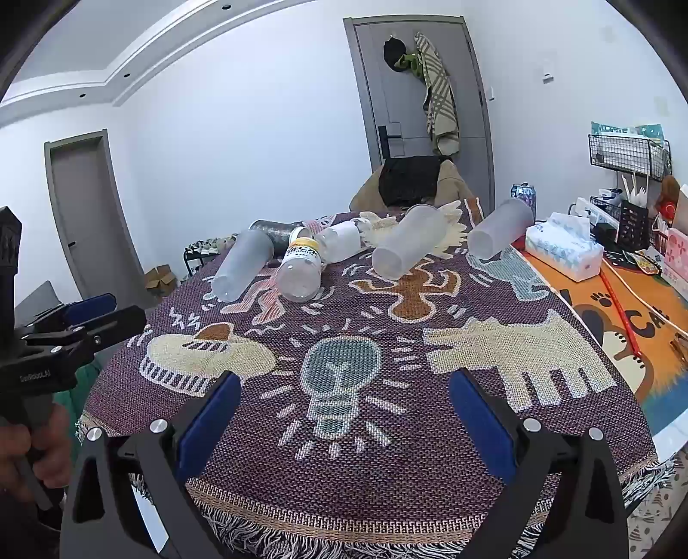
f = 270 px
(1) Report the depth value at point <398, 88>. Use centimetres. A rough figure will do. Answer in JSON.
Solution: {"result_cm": 136}
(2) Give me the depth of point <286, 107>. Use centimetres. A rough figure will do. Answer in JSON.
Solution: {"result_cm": 152}
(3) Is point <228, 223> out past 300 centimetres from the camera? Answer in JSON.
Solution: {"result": false}
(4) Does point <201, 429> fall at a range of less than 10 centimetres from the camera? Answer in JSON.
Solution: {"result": true}
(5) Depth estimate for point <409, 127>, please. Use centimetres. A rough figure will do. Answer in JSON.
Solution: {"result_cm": 150}
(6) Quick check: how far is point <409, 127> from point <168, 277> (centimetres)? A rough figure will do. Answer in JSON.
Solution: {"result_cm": 259}
